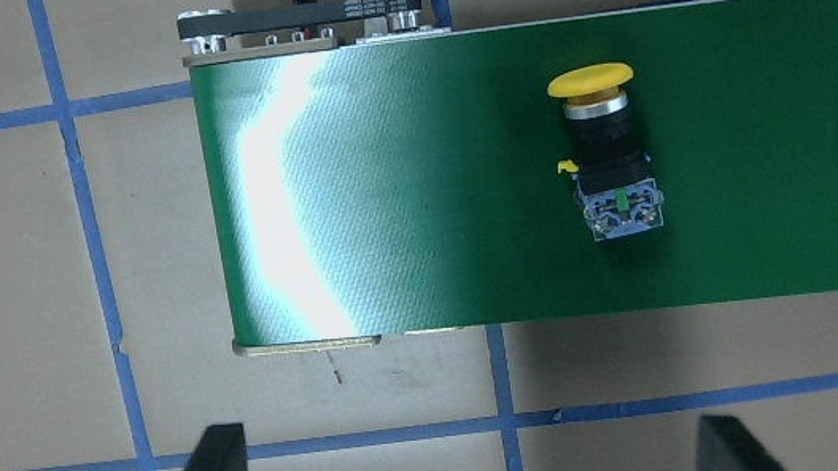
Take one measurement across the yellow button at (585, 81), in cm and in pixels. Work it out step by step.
Real size ≈ 4.0 cm
Edge pixels: (547, 89), (631, 72)
Size in the image = sqrt((631 - 547)^2 + (89 - 72)^2) = 86 px
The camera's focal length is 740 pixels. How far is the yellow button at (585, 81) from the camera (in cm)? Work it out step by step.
Depth = focal length * real size / size in the image = 740 * 4.0 / 86 = 34.4 cm
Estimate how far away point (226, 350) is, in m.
0.47
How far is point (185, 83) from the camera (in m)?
0.45
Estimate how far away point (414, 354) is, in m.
0.47
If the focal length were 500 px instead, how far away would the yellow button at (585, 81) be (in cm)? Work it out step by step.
Depth = focal length * real size / size in the image = 500 * 4.0 / 86 = 23.3 cm
